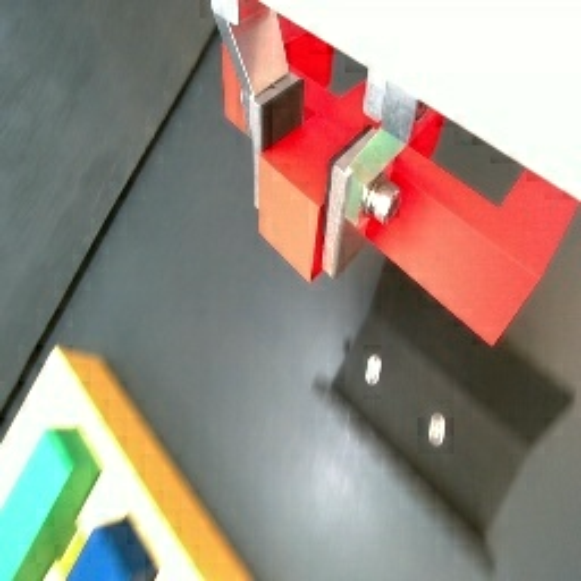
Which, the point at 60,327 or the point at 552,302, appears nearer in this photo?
the point at 552,302

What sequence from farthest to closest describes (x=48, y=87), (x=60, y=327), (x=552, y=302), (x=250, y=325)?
(x=60, y=327) > (x=48, y=87) > (x=250, y=325) > (x=552, y=302)

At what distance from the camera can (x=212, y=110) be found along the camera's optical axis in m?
0.371

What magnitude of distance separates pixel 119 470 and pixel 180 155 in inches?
9.30

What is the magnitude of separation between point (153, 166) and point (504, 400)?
0.360 m

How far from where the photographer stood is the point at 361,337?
26.7 centimetres

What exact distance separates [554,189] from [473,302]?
5.1cm

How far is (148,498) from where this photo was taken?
0.249m

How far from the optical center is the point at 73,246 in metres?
0.373

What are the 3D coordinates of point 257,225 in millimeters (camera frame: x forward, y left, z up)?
(325, 24, 46)

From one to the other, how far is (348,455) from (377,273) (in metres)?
0.106

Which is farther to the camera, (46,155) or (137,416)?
(46,155)

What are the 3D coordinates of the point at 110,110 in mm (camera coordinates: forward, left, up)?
(362, 178, 141)

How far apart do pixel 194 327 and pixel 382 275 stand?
6.68 inches

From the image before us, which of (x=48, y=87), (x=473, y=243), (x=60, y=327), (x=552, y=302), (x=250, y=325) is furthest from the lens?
(x=60, y=327)

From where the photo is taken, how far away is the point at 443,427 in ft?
0.755

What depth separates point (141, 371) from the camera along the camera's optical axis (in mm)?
335

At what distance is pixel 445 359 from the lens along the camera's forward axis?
24.6 cm

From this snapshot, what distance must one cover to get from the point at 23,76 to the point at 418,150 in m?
0.363

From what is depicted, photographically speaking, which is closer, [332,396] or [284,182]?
[284,182]

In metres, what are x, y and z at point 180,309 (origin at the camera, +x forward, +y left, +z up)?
(0.334, 0.097, -0.012)

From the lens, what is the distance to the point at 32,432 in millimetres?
295

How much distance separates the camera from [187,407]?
31.1cm
